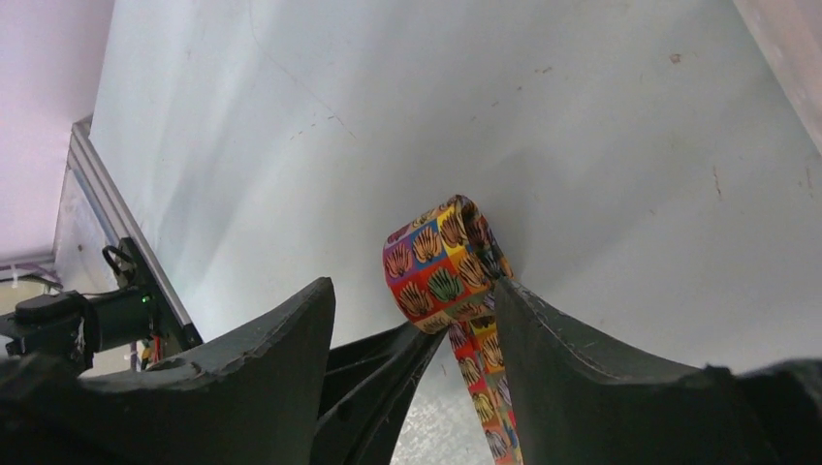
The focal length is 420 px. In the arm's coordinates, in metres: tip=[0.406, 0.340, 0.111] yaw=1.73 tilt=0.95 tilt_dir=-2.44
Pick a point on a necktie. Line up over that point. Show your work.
Necktie: pixel (443, 259)
Where the gripper would land: (522, 247)
Offset right in the picture ≈ -0.022 m
Offset up in the picture ≈ -0.002 m
Picture right, in the arm's axes = (cos(yaw), sin(yaw)) = (cos(1.73), sin(1.73)) = (-0.159, 0.987)
Picture up, in the arm's axes = (-sin(yaw), cos(yaw)) = (-0.987, -0.159)
Move = offset right × picture right + offset up × picture up = -0.022 × (-0.159, 0.987) + (-0.002) × (-0.987, -0.159) = (0.005, -0.021) m
Target = tip + move = (0.406, 0.340) + (0.005, -0.021) = (0.411, 0.319) m
Distance to move = √(0.005² + (-0.021)²) = 0.022 m
Lined up already (within 0.02 m)? 0.022 ≥ 0.02, so no
